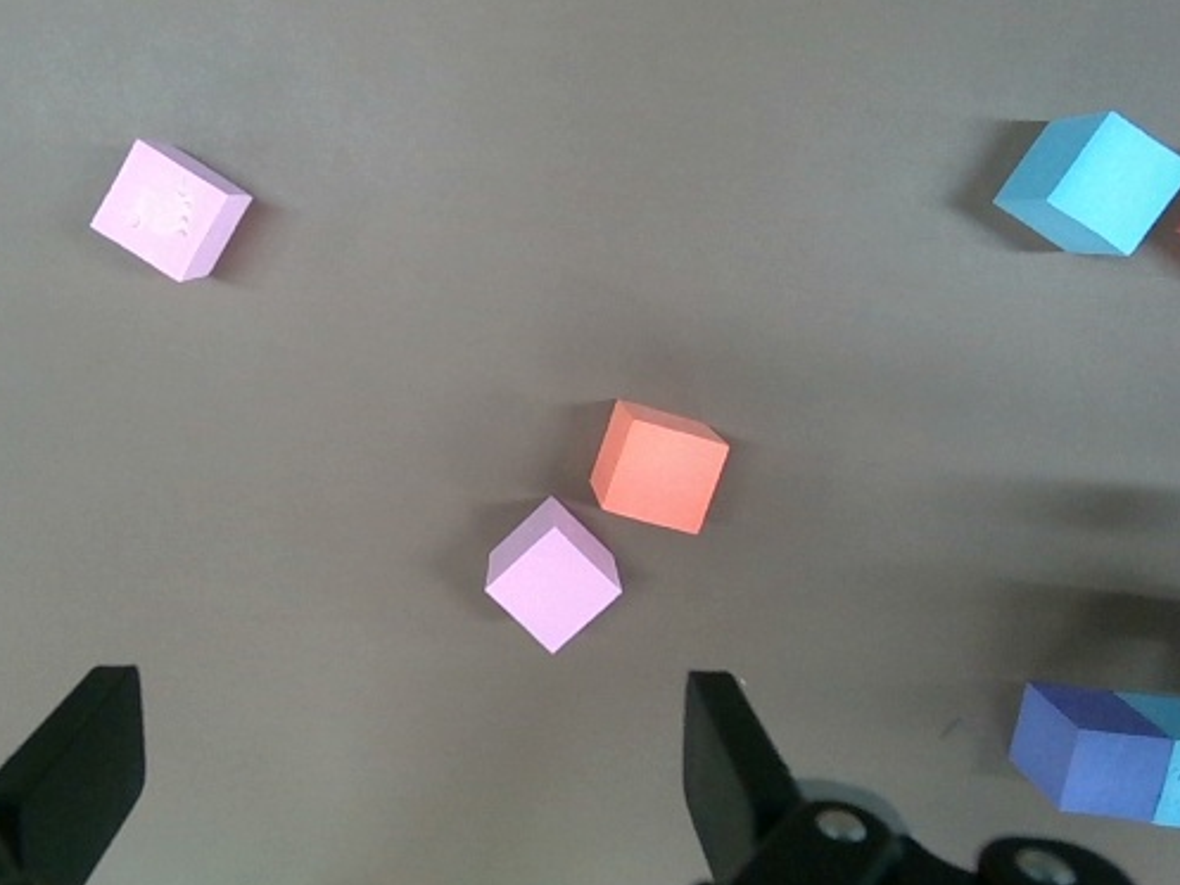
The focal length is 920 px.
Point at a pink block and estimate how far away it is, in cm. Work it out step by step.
Pixel: (169, 209)
Opposite edges: (116, 180), (225, 242)
Size in pixels = sqrt((225 - 116)**2 + (242 - 180)**2) = 125 px
Physical size ~ 7.2 cm
Depth = focal length * physical size / size in pixels = 920 * 7.2 / 125 = 53.0 cm
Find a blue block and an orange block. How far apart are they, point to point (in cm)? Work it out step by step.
Blue block: pixel (1093, 181), depth ~ 52.3 cm
Orange block: pixel (661, 461), depth ~ 55.5 cm
Difference across the image ~ 29.2 cm
Depth difference = 55.5 - 52.3 = 3.2 cm
Total distance = sqrt(difference across the image**2 + depth difference**2) = sqrt(29.2**2 + 3.2**2) = 29.4 cm
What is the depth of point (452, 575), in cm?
63.5
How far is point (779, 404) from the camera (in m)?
0.610
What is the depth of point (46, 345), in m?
0.613
